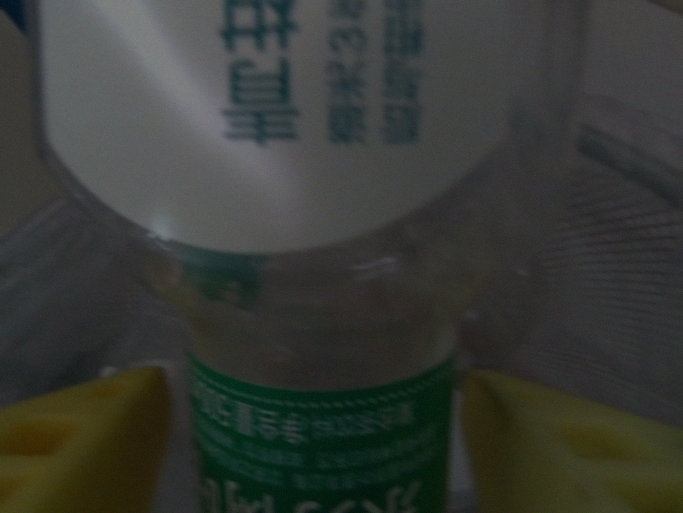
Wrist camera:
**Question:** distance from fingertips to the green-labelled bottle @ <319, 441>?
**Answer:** 2.3 cm.

